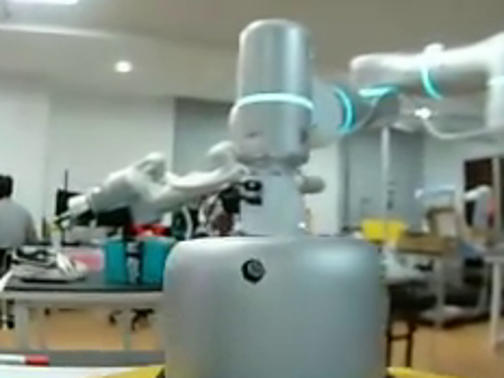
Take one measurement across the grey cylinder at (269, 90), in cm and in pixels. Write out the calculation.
Actual span ≈ 9.5 cm
Opposite edges: (236, 89), (310, 93)
Span in the image = √((310 - 236)² + (93 - 89)²) = 74 px
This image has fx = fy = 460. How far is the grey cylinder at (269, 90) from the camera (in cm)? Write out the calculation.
Distance from the camera = focal length · actual span / span in the image = 460 · 9.5 / 74 = 59.1 cm
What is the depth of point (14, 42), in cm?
353.5
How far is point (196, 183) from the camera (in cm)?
163.3
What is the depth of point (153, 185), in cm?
166.7
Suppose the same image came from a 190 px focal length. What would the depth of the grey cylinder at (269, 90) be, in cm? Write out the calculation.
Distance from the camera = focal length · actual span / span in the image = 190 · 9.5 / 74 = 24.4 cm
